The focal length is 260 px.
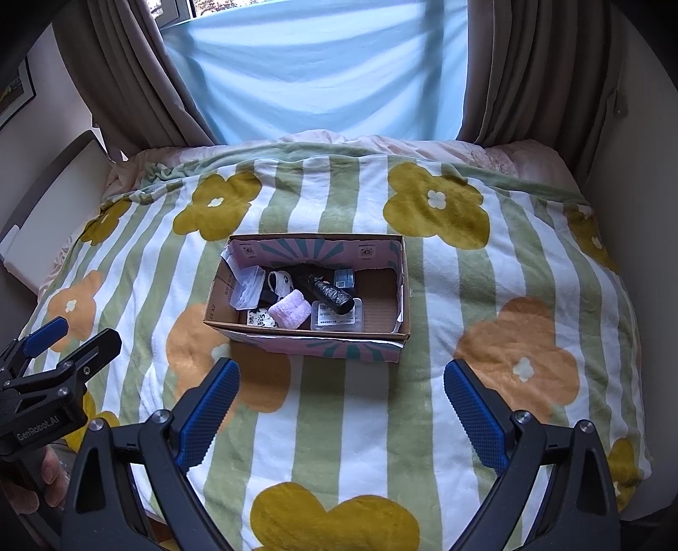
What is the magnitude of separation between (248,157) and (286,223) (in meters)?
0.32

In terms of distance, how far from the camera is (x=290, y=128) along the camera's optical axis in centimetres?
85.1

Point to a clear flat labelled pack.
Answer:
(336, 319)

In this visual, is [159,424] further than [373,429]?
No

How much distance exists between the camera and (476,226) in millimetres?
465

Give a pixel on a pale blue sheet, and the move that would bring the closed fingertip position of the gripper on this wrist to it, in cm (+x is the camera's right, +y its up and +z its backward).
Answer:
[318, 71], offset (-6.3, 74.9, -51.7)

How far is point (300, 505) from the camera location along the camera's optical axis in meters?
0.27

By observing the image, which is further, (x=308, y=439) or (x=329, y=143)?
(x=329, y=143)

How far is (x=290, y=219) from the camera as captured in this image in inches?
20.52

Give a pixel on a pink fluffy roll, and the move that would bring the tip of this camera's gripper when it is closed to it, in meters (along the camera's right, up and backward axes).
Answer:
(292, 313), offset (-0.069, -0.006, -0.263)

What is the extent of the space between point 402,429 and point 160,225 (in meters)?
0.73

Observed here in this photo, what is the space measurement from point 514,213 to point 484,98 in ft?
1.16

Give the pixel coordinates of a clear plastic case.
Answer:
(249,286)

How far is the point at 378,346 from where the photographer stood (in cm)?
33.1

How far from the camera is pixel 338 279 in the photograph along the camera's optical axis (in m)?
0.44

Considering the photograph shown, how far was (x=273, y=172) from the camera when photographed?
59.9cm

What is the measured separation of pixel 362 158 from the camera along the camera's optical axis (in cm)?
59.0

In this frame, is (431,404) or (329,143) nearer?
(431,404)

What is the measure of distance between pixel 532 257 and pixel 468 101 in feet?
1.56

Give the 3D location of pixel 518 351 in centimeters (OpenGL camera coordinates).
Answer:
(30.6, -11.0, -35.2)

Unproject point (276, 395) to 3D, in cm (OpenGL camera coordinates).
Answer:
(-9.3, -16.9, -37.3)

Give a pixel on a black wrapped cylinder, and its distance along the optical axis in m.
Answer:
(333, 294), 0.406 m
